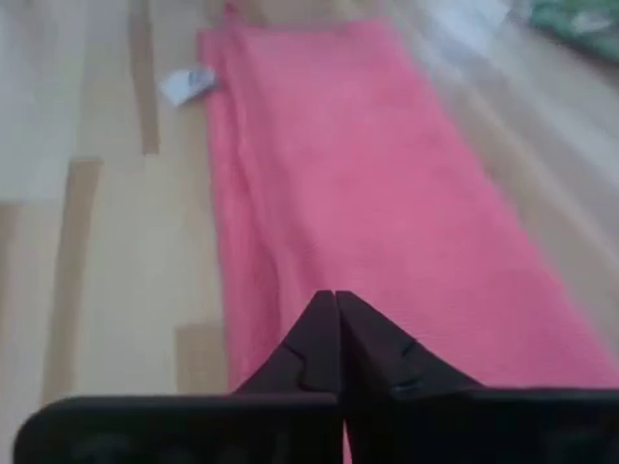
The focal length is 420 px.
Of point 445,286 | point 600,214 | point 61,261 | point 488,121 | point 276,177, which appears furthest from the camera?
point 488,121

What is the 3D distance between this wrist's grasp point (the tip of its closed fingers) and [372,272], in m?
0.082

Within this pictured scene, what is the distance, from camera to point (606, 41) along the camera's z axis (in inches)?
14.81

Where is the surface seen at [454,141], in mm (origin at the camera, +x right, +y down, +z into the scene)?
(91, -57, 266)

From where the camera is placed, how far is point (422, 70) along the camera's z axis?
0.321m

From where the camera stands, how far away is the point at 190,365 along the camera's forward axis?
14.8cm

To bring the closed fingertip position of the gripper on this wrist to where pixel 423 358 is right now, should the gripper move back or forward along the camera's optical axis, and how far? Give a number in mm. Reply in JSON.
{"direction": "back", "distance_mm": 40}

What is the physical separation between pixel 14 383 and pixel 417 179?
204 millimetres

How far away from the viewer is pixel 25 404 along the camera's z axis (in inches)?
5.11

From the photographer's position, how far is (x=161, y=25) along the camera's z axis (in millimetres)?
305

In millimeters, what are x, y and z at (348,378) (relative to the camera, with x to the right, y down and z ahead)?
(8, 29, 84)

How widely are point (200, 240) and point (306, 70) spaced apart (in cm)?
16.6

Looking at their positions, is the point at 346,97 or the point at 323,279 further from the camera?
the point at 346,97

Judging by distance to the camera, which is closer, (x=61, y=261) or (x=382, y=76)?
(x=61, y=261)

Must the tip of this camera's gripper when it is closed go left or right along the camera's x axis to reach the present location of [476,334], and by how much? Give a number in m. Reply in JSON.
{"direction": "right", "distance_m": 0.064}

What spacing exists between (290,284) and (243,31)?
0.227 m

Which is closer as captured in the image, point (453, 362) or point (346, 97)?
point (453, 362)

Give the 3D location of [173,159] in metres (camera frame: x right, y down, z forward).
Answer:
(-0.071, -0.038, 0.213)

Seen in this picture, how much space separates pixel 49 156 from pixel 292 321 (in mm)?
146

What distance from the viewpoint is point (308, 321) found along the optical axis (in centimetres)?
8.4

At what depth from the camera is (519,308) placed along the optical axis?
7.48 inches

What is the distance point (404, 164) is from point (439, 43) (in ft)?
0.584

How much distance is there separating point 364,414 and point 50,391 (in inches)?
4.49

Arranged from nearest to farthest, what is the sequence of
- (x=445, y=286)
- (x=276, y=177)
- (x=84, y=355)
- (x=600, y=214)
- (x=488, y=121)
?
(x=84, y=355) → (x=445, y=286) → (x=276, y=177) → (x=600, y=214) → (x=488, y=121)

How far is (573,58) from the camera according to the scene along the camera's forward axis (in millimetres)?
383

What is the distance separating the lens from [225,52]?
0.290 m

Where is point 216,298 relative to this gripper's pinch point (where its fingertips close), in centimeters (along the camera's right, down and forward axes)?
(-4.3, 0.8, 5.7)
